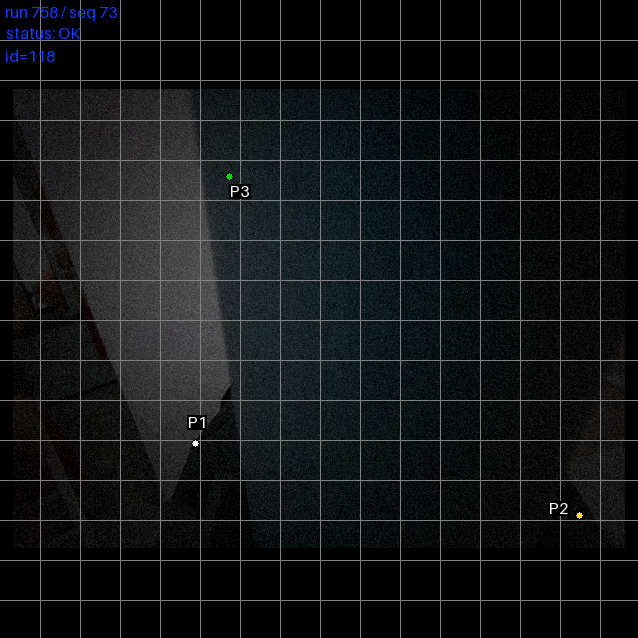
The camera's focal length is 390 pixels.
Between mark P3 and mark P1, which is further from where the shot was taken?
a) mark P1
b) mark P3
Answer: a
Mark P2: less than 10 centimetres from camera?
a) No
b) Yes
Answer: b
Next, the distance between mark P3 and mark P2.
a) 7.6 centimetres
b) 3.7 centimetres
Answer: a
